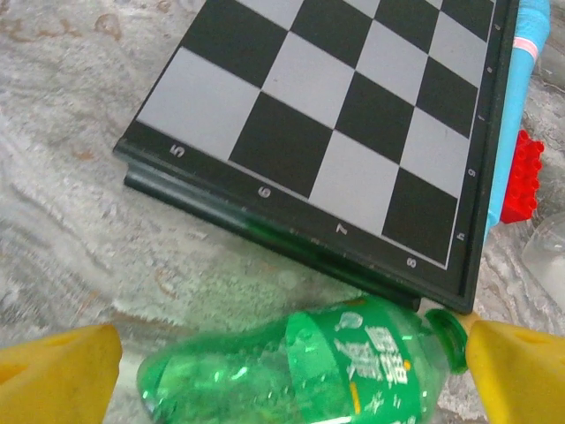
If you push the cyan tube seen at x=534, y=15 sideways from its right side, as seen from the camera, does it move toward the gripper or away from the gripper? Toward the gripper.
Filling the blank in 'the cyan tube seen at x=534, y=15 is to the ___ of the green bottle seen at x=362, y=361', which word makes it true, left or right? Right.
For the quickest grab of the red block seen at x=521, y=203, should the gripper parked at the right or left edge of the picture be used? Right.
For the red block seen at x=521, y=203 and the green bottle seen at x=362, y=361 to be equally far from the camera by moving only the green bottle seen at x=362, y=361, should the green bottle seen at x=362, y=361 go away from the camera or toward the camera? Away from the camera.
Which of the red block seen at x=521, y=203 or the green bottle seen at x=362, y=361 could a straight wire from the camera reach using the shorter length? The green bottle.
